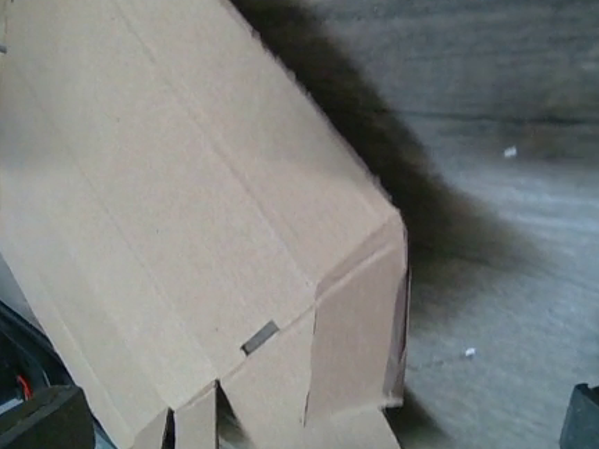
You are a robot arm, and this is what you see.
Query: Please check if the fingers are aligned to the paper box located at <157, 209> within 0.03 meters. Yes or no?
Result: No
